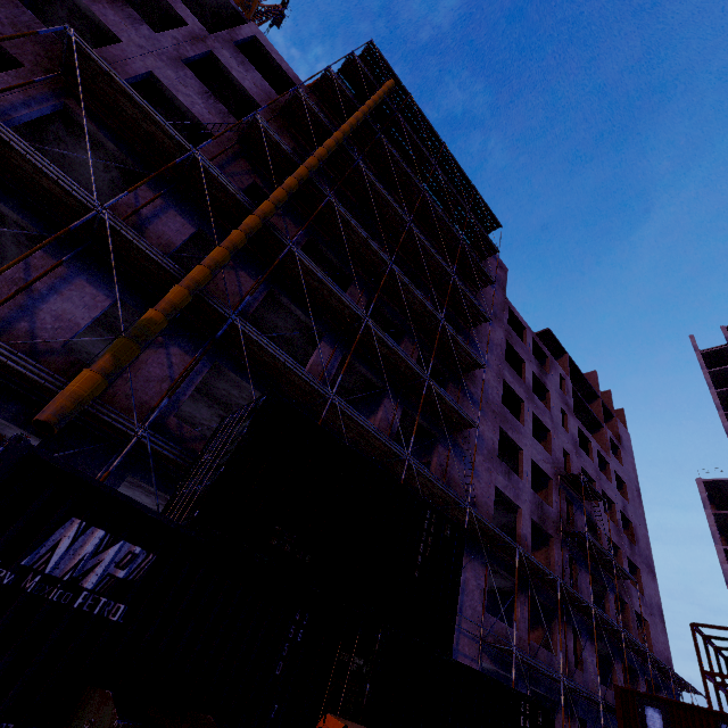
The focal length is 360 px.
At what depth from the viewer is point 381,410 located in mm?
16219

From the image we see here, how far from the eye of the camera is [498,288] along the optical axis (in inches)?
1184

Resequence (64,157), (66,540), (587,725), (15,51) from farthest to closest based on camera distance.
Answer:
(587,725), (64,157), (15,51), (66,540)

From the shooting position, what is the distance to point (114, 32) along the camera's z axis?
12898mm

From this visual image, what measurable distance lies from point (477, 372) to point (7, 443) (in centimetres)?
2212

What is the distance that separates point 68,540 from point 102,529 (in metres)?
0.33

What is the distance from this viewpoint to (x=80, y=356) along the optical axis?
15.7 m

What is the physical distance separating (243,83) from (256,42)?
4117mm

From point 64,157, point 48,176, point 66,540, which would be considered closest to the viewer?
point 66,540

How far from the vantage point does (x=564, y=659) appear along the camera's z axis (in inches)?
776

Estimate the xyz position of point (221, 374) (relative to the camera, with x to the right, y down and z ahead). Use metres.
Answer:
(-5.18, 0.39, 13.21)

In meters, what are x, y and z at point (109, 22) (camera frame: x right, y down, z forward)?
(-9.01, -12.12, 12.91)

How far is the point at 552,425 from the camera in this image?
28641mm

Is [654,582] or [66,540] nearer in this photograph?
[66,540]

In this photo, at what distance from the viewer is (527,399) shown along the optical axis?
2698 centimetres

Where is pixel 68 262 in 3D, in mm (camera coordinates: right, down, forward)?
(-7894, -2723, 9734)

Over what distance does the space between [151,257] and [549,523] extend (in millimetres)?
25852

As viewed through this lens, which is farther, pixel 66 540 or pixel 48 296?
pixel 48 296

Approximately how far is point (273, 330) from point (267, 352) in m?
5.65

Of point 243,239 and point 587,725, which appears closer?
point 243,239

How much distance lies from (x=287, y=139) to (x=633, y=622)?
39.8m

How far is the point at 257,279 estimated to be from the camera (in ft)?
44.2

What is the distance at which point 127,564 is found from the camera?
4570mm
